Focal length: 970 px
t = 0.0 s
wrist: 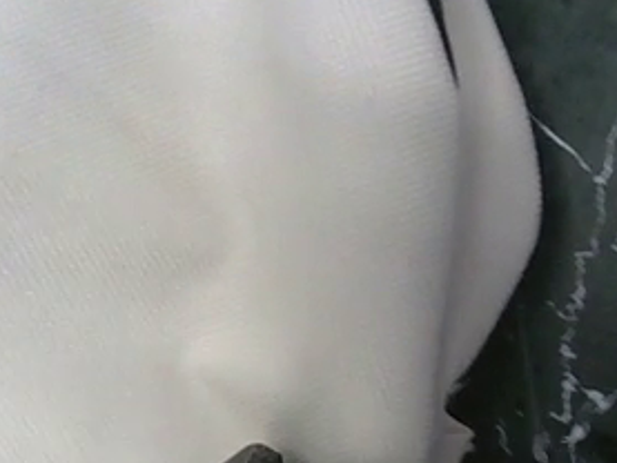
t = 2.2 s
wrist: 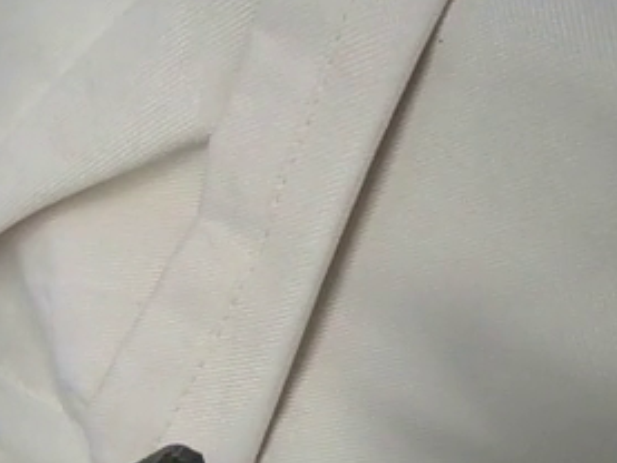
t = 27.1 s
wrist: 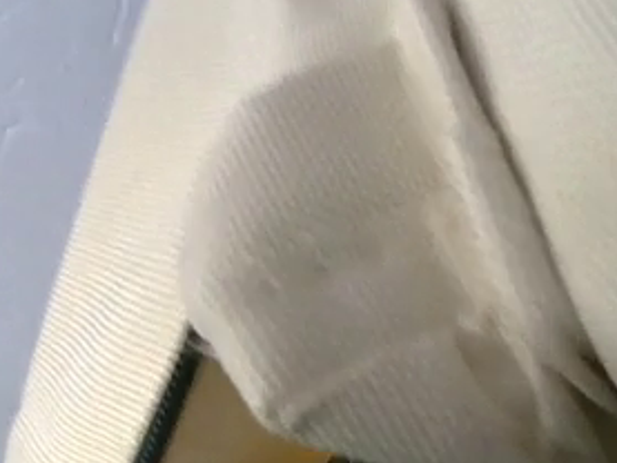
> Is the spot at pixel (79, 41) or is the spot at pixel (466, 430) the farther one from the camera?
Looking at the spot at pixel (79, 41) and the spot at pixel (466, 430), the one further back is the spot at pixel (79, 41).
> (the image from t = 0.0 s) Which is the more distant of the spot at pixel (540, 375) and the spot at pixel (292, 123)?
Seen from the camera, of the spot at pixel (540, 375) and the spot at pixel (292, 123) the further one is the spot at pixel (540, 375).
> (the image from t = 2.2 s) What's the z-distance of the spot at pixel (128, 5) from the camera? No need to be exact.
The image puts the spot at pixel (128, 5) at a depth of 9 inches.
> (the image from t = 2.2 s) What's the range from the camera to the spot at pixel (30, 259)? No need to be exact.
The camera sees the spot at pixel (30, 259) at a depth of 11 inches.
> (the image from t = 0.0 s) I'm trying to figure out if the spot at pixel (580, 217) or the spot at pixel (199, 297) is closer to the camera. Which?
Of the spot at pixel (199, 297) and the spot at pixel (580, 217), the one nearer the lens is the spot at pixel (199, 297).
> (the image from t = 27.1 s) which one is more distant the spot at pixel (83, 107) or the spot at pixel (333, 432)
As for the spot at pixel (83, 107) and the spot at pixel (333, 432), the farther away is the spot at pixel (83, 107).
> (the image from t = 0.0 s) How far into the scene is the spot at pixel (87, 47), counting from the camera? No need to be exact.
From the lens, the spot at pixel (87, 47) is about 6 inches away.
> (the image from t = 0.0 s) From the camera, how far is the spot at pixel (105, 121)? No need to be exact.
The range from the camera to the spot at pixel (105, 121) is 6 inches.
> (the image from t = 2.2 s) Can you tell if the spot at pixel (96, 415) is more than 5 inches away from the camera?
Yes.
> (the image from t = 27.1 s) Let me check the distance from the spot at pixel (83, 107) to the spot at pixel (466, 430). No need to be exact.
Straight-line distance, the spot at pixel (83, 107) to the spot at pixel (466, 430): 19 inches.
